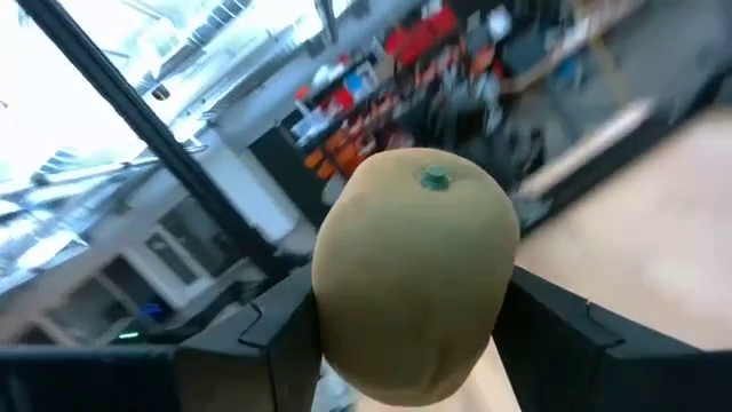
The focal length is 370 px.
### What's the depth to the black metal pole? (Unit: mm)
493 millimeters

